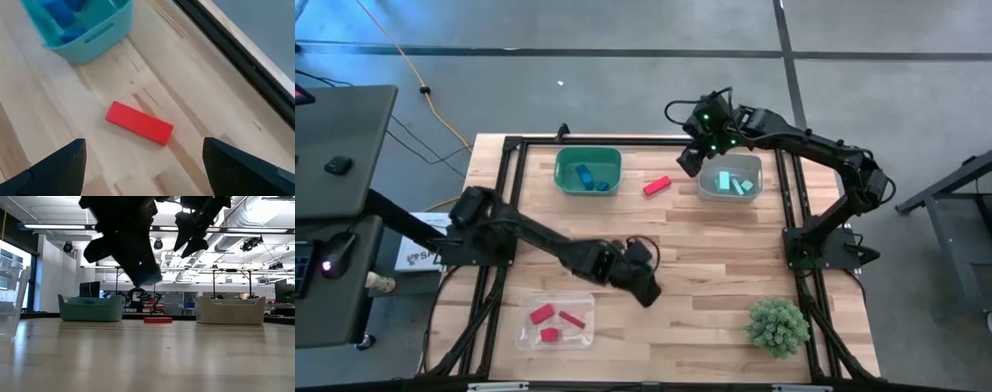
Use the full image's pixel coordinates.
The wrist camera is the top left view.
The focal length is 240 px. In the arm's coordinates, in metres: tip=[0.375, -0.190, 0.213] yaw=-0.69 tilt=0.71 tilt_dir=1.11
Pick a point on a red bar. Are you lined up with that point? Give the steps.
Red bar: pixel (139, 123)
Going straight down, the gripper lands at: (164, 173)
Gap right in the image ≈ -0.029 m
Gap up in the image ≈ 0.065 m
Image right, in the arm's axes = (cos(yaw), sin(yaw)) = (cos(-0.69), sin(-0.69)) = (0.771, -0.637)
Image up, in the arm's axes = (-sin(yaw), cos(yaw)) = (0.637, 0.771)
Move = gap right × image right + gap up × image up = -0.029 × (0.771, -0.637) + 0.065 × (0.637, 0.771) = (0.019, 0.069) m
Target = tip + move = (0.375, -0.190) + (0.019, 0.069) = (0.394, -0.121) m
Length of the move = √(0.019² + 0.069²) = 0.072 m
Lined up (within 0.02 m)? 0.072 ≥ 0.02, so no
